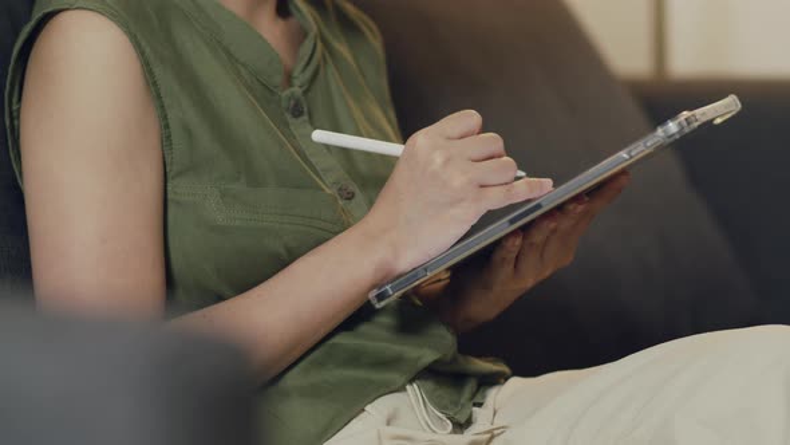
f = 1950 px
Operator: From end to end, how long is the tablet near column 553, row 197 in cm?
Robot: I'd put the tablet near column 553, row 197 at 23.3 cm.
